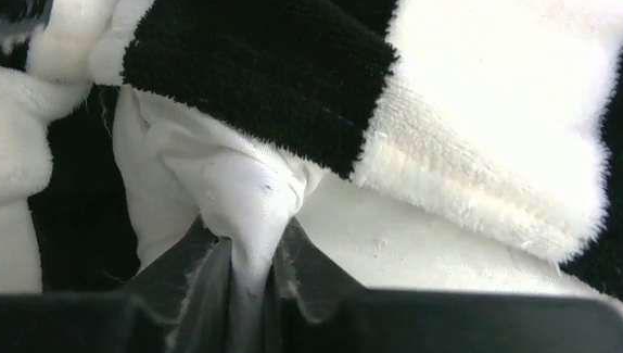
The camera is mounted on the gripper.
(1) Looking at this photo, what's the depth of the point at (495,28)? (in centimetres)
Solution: The camera is 17.5 centimetres from the point at (495,28).
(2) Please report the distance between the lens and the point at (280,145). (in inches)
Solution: Maybe 5.3 inches.
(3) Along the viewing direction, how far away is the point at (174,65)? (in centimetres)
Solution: 13.0 centimetres from the camera.
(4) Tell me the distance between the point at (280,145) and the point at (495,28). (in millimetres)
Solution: About 96 millimetres, straight-line.
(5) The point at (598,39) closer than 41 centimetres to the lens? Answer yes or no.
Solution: yes
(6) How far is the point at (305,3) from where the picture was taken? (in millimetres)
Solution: Approximately 146 millimetres.
